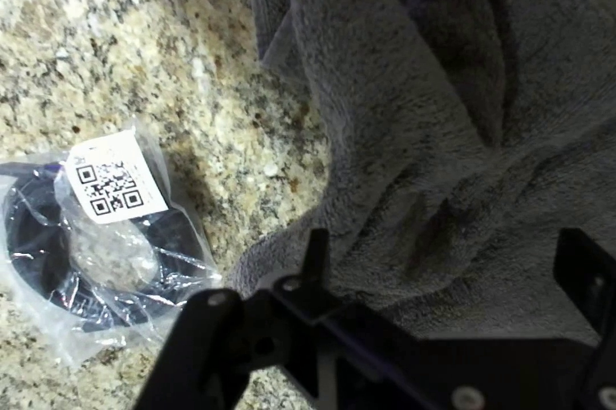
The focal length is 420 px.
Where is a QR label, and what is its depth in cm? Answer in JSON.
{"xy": [115, 188], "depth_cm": 25.1}
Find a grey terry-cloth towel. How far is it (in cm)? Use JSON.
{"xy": [515, 111], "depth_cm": 21.2}
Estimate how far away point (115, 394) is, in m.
0.37
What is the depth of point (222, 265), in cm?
30.6
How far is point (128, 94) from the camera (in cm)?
26.8
